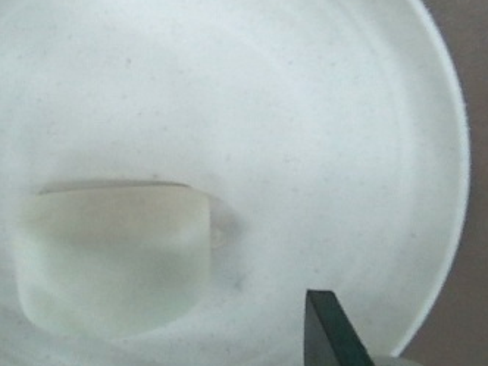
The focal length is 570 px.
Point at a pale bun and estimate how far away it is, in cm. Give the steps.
Pixel: (115, 259)
Edge pixels: (15, 262), (210, 262)
Apparent size = 210 - 15 = 195 px
Actual size: about 6.6 cm
Depth = focal length * actual size / apparent size = 570 * 6.6 / 195 = 19.3 cm
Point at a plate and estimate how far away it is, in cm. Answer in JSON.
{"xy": [147, 31], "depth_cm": 18.4}
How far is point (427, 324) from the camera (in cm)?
21.4
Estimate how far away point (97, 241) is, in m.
0.187
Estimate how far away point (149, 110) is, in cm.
19.0
